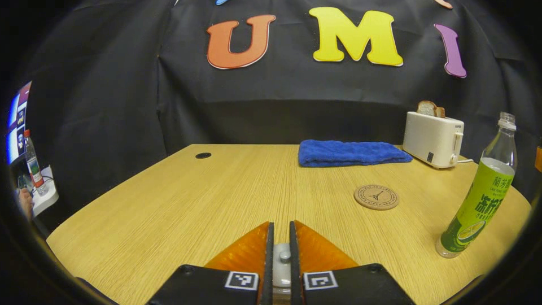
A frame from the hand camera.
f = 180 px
What is the distance between the camera and the wooden table near (190, 199)? (in cm) Digits only.
31

Find the depth of the surface at (204, 138). (in cm) Digits only.
72

From where this photo was taken, how far away is the surface at (337, 264)? (in cm) Digits only.
8

